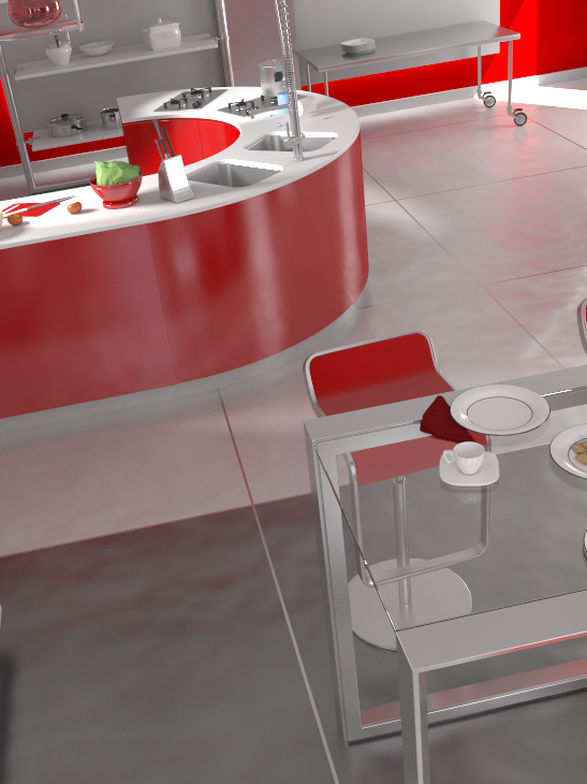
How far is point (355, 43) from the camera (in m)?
7.19
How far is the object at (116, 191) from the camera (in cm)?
411.9
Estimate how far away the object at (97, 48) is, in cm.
711.7
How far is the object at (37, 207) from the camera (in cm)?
424.1
